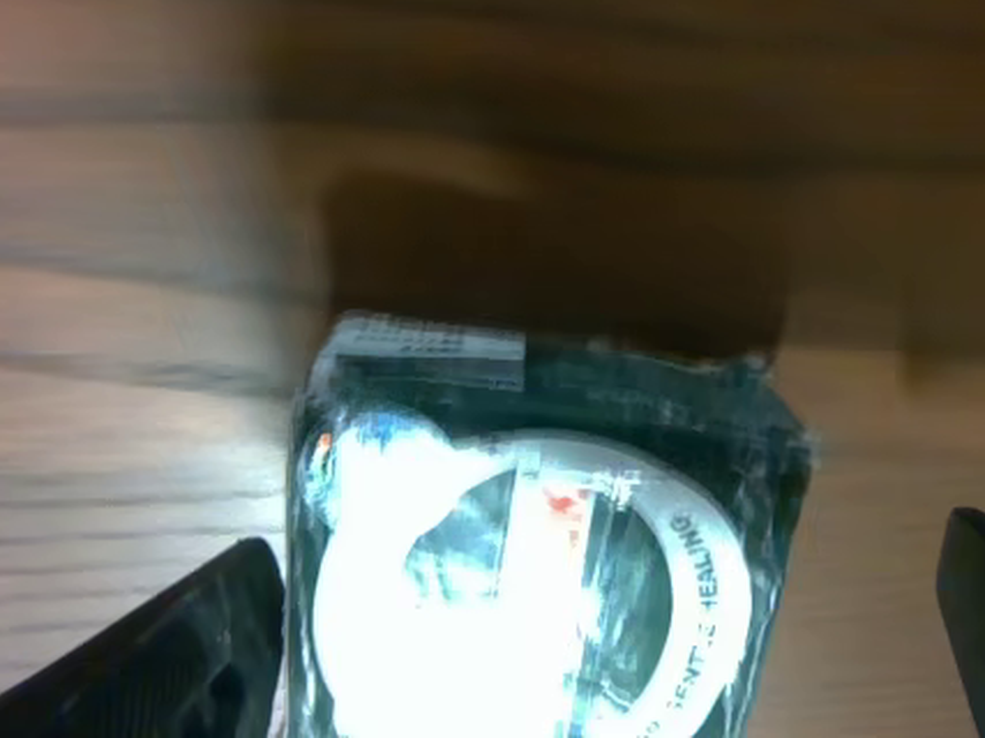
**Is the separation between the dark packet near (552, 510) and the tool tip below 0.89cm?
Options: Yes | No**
No

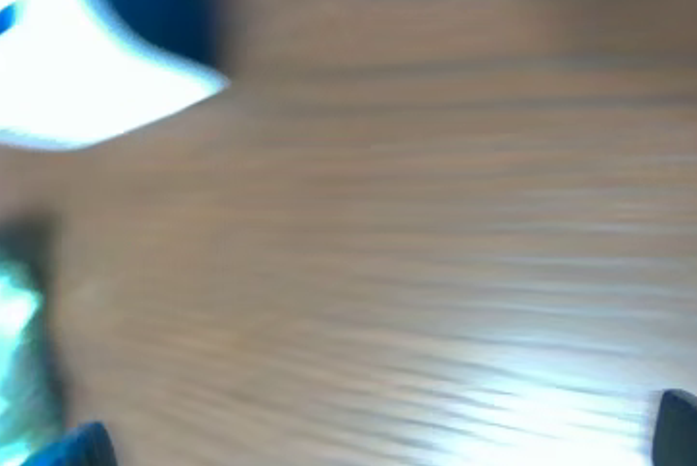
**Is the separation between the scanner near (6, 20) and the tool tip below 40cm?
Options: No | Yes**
Yes

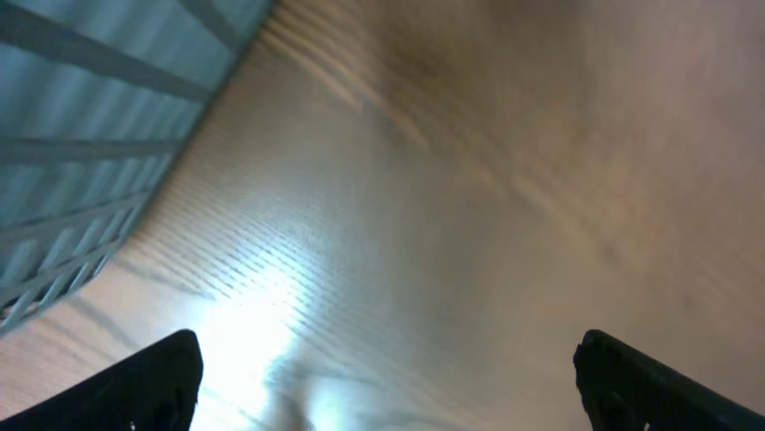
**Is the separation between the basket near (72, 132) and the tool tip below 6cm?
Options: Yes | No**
No

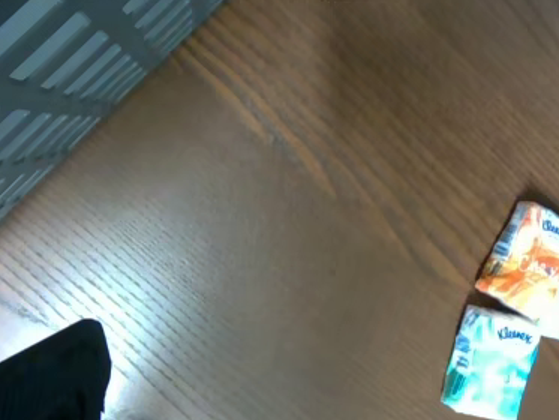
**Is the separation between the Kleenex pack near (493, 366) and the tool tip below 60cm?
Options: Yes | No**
Yes

